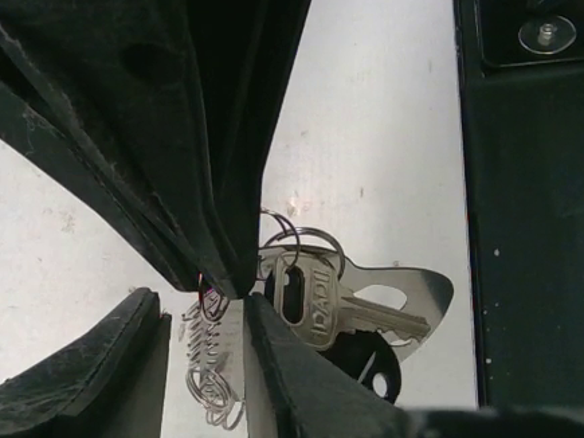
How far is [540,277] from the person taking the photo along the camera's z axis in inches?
12.08

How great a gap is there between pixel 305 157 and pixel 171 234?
0.851ft

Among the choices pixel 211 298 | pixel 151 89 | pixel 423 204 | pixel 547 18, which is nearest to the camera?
pixel 151 89

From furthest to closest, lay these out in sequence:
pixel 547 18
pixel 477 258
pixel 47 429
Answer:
pixel 547 18 → pixel 477 258 → pixel 47 429

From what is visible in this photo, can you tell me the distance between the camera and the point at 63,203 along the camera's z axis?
0.393 m

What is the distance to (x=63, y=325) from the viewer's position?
0.347m

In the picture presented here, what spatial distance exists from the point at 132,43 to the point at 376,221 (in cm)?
27.9

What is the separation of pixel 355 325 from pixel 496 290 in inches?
6.77

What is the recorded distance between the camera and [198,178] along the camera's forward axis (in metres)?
0.099

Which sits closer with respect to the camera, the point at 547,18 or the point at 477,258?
the point at 477,258

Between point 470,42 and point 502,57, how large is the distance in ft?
0.082

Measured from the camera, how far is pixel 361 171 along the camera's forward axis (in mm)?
357

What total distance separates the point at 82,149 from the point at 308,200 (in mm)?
264

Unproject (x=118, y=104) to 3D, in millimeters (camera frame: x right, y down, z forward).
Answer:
(-25, -17, 83)

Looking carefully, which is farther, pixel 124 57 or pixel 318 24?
pixel 318 24

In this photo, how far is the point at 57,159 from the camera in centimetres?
9.8

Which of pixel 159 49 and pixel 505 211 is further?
pixel 505 211

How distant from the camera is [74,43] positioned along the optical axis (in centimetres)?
6.9

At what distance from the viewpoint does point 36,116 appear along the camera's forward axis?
86 millimetres

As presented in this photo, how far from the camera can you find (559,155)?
0.337 m

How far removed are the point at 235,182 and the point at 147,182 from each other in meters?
0.021

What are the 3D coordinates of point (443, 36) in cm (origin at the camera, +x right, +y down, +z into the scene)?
(9.6, -11.7, 39.2)

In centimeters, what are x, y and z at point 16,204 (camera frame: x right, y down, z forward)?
(-20.0, -1.1, 40.2)
